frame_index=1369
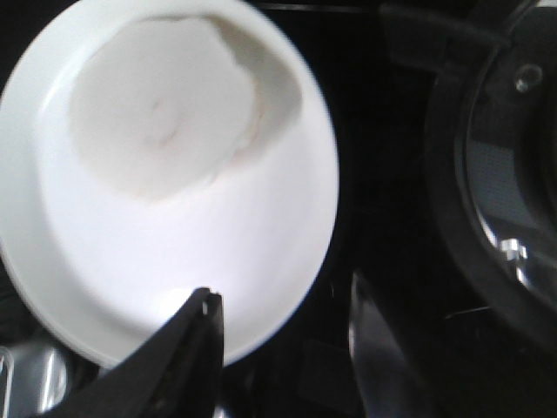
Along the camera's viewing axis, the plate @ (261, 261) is 7.9 inches out.
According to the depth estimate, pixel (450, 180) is 6.6 inches from the camera.
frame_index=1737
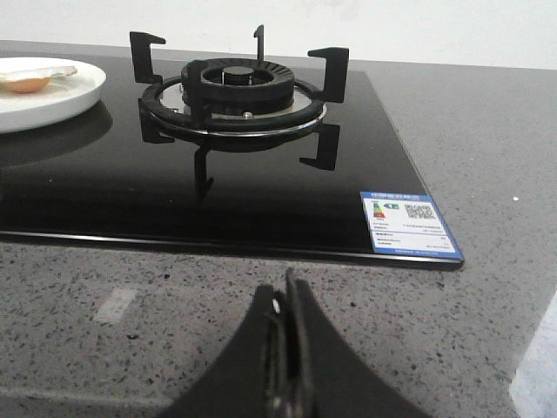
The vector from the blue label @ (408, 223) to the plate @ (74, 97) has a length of 11.5 inches.
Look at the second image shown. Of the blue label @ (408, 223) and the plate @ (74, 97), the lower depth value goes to the blue label.
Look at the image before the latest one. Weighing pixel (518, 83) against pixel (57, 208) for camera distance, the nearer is pixel (518, 83).
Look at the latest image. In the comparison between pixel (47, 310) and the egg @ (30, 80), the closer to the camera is pixel (47, 310).
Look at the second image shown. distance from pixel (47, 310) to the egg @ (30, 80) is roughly 12.8 inches
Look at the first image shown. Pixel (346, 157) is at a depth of 7.5 inches.
